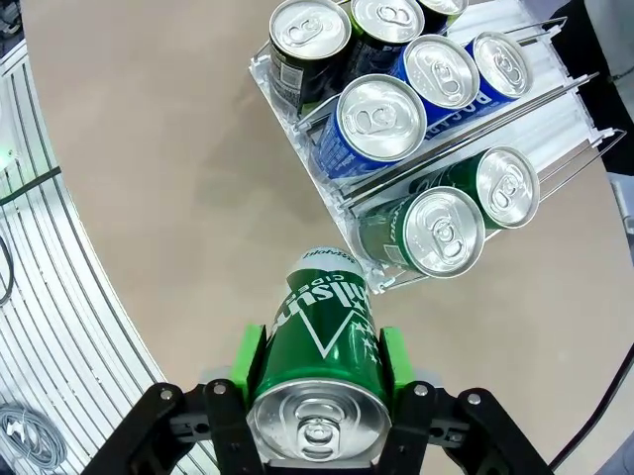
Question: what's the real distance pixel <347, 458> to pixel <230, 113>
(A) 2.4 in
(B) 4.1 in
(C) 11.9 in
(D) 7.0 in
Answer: (C) 11.9 in

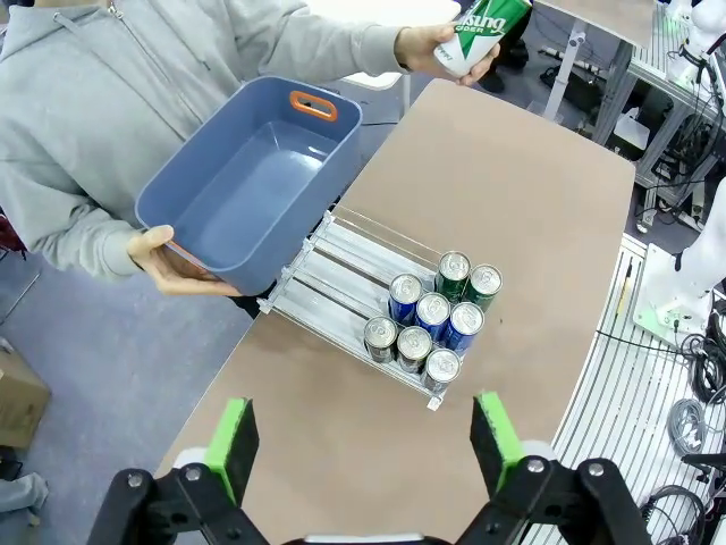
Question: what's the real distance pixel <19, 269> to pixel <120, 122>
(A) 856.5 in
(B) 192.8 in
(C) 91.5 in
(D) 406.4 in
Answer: (C) 91.5 in

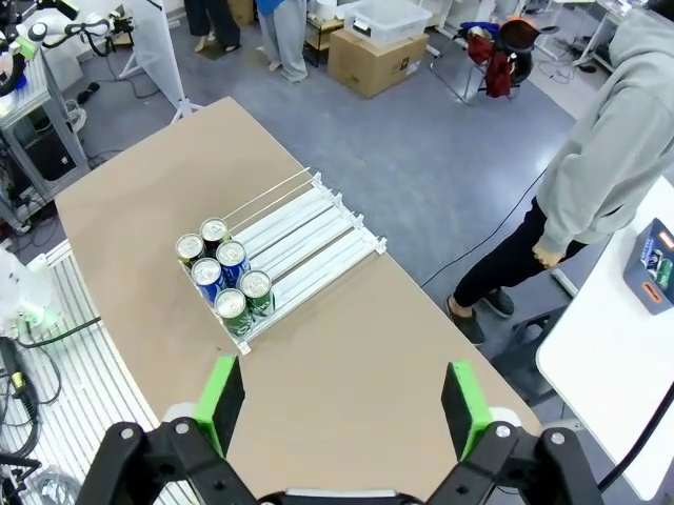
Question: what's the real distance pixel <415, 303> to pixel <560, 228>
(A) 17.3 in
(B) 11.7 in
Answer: (A) 17.3 in

